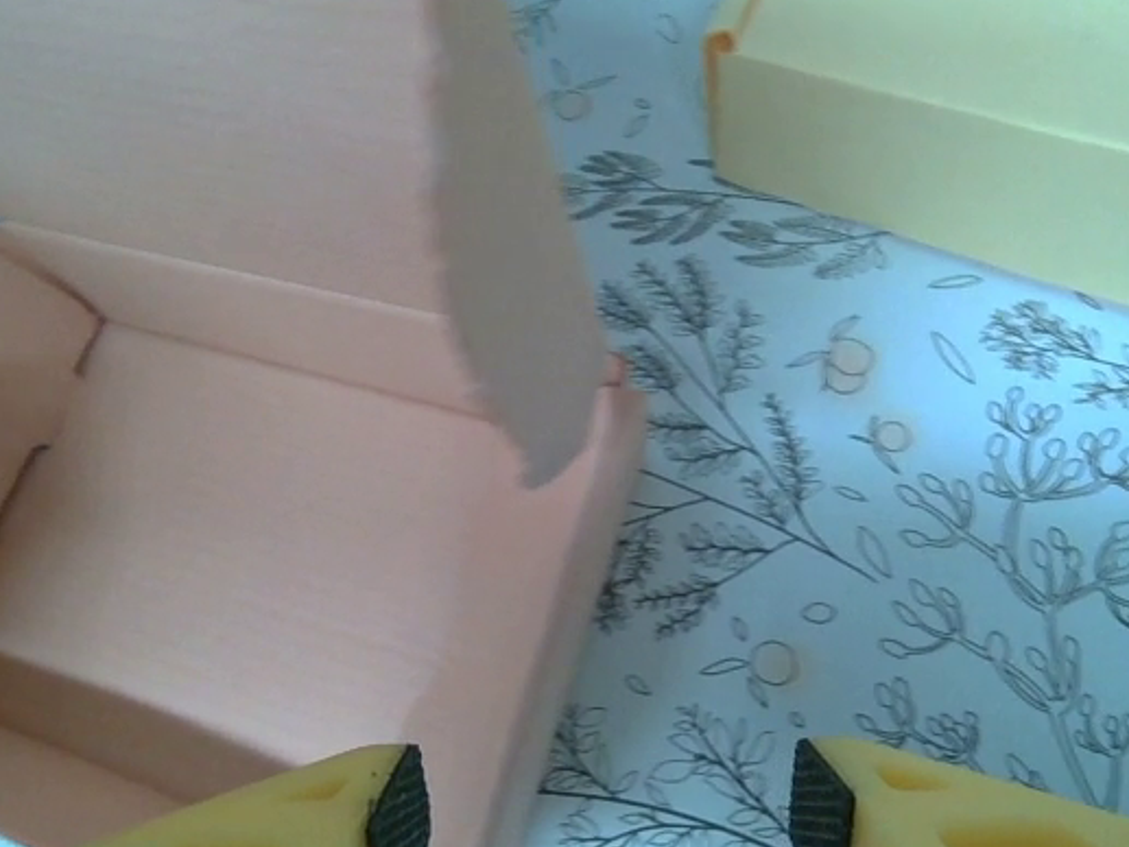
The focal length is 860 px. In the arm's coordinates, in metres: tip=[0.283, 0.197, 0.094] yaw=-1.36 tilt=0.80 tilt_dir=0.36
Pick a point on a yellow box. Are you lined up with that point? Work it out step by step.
Yellow box: at (1009, 129)
Where the gripper would land, going straight down: (669, 773)
Offset right in the picture ≈ 0.072 m
Offset up in the picture ≈ 0.111 m
Picture right, in the arm's axes = (cos(yaw), sin(yaw)) = (cos(-1.36), sin(-1.36)) = (0.209, -0.978)
Picture up, in the arm's axes = (-sin(yaw), cos(yaw)) = (0.978, 0.209)
Move = offset right × picture right + offset up × picture up = 0.072 × (0.209, -0.978) + 0.111 × (0.978, 0.209) = (0.124, -0.047) m
New position = tip + move = (0.283, 0.197) + (0.124, -0.047) = (0.407, 0.150) m
Length of the move = √(0.124² + (-0.047)²) = 0.133 m
Lined up (within 0.02 m)? 0.133 ≥ 0.02, so no
